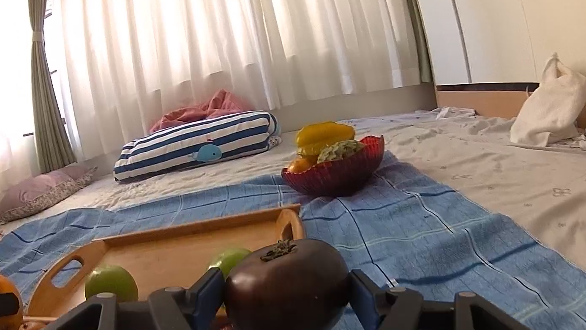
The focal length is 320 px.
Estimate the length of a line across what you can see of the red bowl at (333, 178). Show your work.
True size: about 17.9 cm
Edge pixels: (295, 189), (383, 156)
Size in the image = sqrt((383 - 295)^2 + (189 - 156)^2) = 94 px
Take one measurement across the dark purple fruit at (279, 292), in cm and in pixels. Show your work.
True size: about 5.1 cm
Edge pixels: (224, 297), (348, 288)
Size in the image = sqrt((348 - 224)^2 + (297 - 288)^2) = 124 px
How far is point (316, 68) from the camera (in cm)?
165.7
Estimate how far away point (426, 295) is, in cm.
24.1
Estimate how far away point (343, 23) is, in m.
1.566
